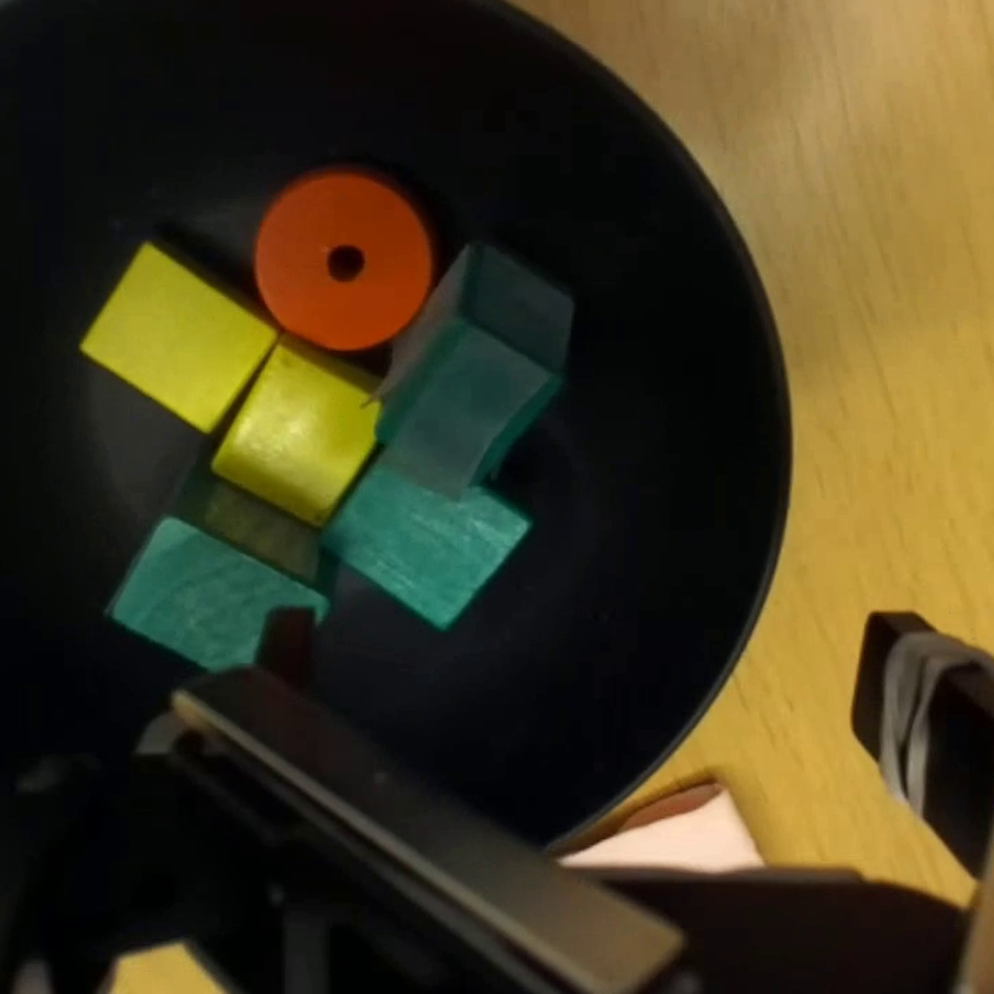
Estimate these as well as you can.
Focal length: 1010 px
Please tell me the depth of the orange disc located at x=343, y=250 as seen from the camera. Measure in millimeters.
200
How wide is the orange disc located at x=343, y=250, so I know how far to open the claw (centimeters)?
3.5
